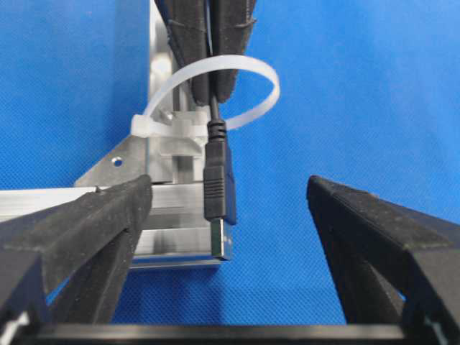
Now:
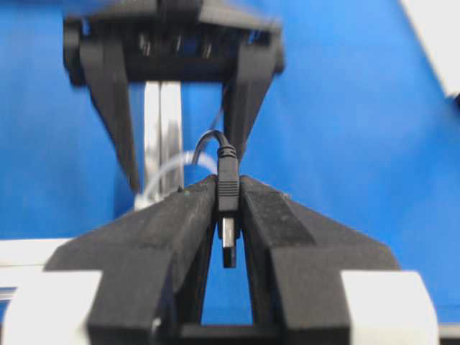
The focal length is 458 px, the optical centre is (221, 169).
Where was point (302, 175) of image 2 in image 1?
[405, 70]
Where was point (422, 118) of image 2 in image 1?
out of view
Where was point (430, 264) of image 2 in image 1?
out of view
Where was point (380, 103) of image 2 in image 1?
out of view
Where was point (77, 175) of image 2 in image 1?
[52, 77]
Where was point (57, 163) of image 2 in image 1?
[23, 58]
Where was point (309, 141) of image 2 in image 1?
[415, 14]
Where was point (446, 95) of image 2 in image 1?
out of view
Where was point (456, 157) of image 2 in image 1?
out of view
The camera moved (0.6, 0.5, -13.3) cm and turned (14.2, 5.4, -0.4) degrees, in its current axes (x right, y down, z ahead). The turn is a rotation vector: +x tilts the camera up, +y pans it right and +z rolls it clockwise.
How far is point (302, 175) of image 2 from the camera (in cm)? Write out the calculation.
Match in image 1: (405, 70)
Lens distortion: small
With the camera's turn undone = (405, 70) rotated by (-14.2, -5.4, 0.4) degrees = (353, 187)
Disparity in x = 353 - 302 = 51 px
Pixels from centre = 353 - 221 = 132 px
Depth = (focal length * move right - pixels from centre * move ahead) / disparity = (458 * 0.6 - 132 * (-13.3)) / 51 = (274.8 - (-1755.6)) / 51 = 2030.4 / 51 = 39.8 cm
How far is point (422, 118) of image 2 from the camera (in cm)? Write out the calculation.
Match in image 1: out of view, so can't triangulate
Estimated depth: about 45.8 cm
